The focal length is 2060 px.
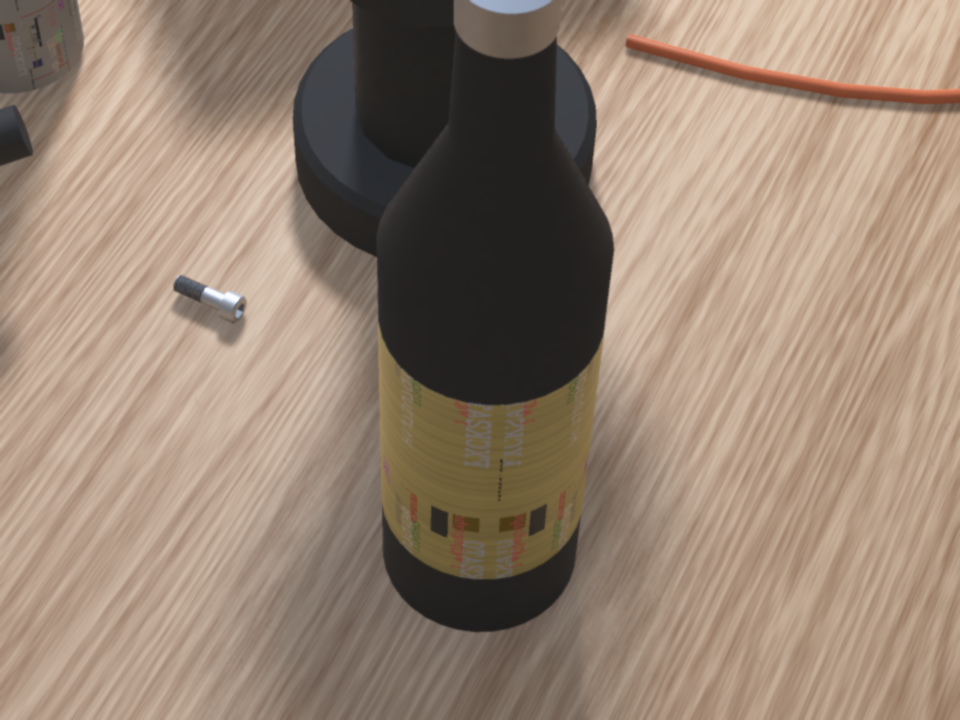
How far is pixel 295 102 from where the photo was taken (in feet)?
2.958

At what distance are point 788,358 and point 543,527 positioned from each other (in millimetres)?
179

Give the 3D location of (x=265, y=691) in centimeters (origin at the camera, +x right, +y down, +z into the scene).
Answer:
(-8.0, 12.3, 76.7)

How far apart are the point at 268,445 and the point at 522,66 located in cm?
30.0

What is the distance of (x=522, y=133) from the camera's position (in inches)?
23.42

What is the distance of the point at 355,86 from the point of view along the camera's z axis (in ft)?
2.901

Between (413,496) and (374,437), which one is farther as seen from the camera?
(374,437)

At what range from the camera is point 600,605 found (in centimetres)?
79.3

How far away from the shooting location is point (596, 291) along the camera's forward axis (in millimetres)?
645

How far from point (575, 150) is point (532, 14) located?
328 millimetres

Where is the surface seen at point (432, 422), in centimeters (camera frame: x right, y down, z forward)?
(-1.6, 2.1, 68.0)

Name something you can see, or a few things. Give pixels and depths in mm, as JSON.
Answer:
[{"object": "bolt", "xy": [212, 298], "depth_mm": 864}]

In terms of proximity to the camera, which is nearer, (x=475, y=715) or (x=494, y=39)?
(x=494, y=39)

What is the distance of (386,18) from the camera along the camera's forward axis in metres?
0.814

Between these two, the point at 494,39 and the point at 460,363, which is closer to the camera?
the point at 494,39

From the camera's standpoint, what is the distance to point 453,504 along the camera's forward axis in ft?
2.345

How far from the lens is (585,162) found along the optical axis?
887 mm

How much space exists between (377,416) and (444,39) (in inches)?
6.10
